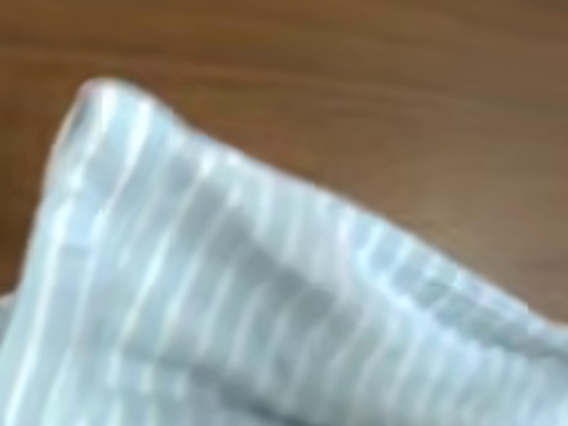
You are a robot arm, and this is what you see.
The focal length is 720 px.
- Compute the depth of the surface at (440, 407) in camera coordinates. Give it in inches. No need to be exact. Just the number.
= 9
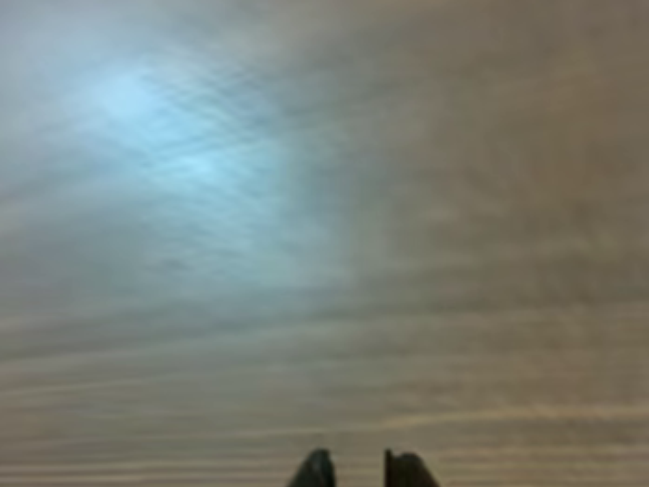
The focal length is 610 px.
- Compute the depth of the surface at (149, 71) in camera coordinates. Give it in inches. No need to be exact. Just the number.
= 8
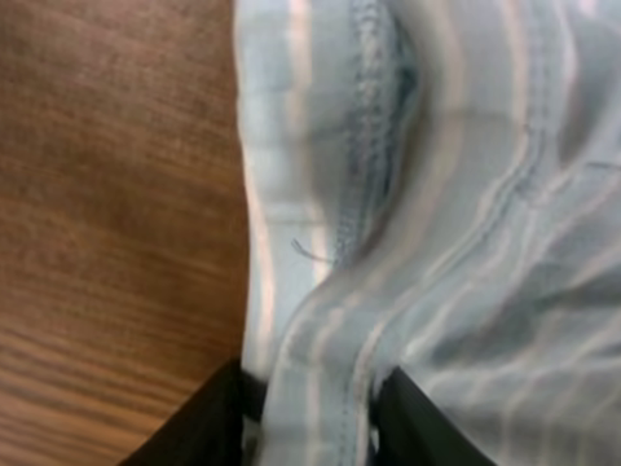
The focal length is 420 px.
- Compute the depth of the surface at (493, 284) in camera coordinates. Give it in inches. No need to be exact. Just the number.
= 3
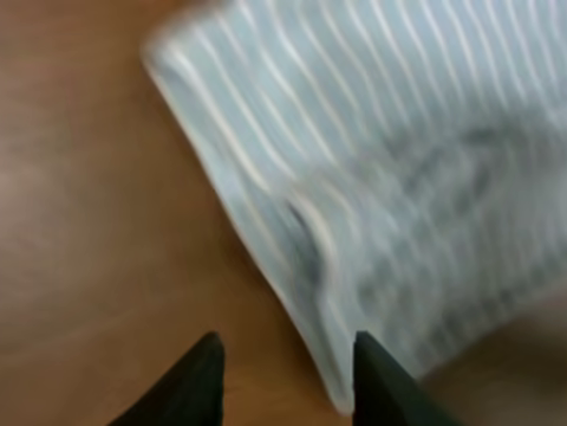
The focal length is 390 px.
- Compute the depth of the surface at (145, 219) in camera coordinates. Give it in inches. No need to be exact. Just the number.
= 6
